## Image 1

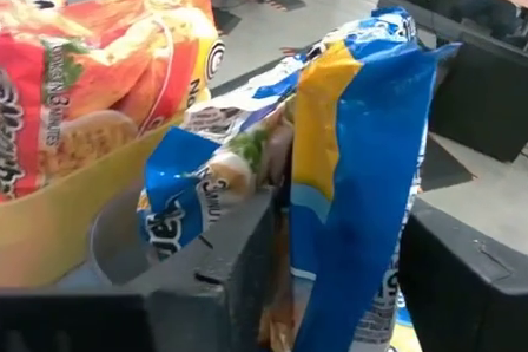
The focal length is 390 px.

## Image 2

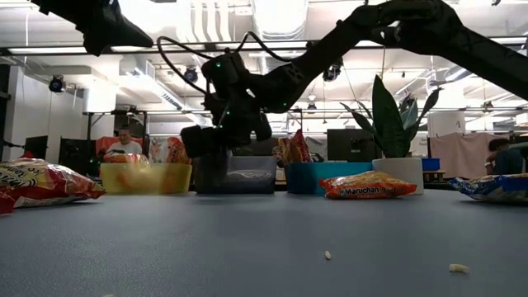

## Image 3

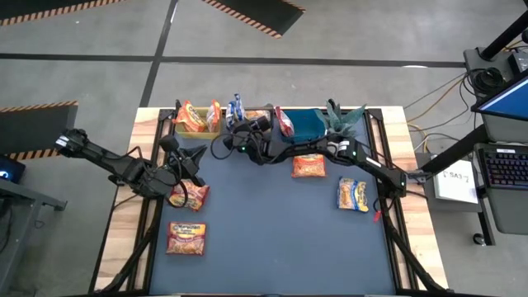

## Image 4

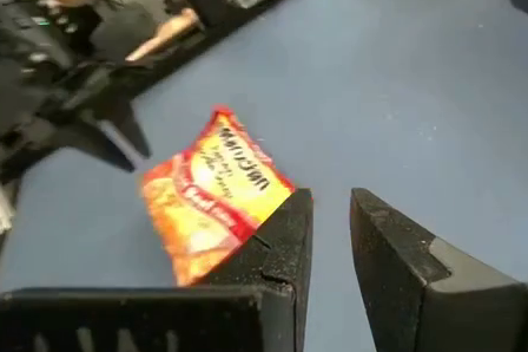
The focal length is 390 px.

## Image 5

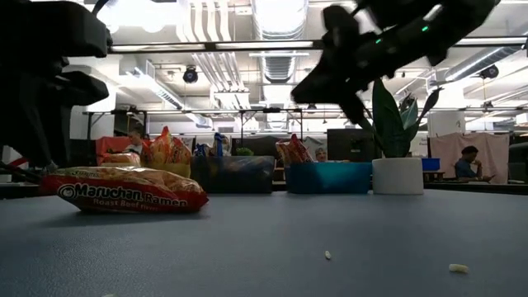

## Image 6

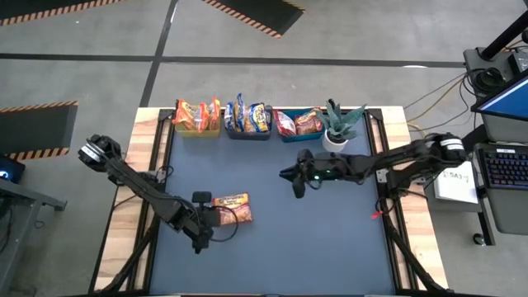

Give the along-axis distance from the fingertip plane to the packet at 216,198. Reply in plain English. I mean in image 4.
The packet at 216,198 is 163 millimeters ahead.

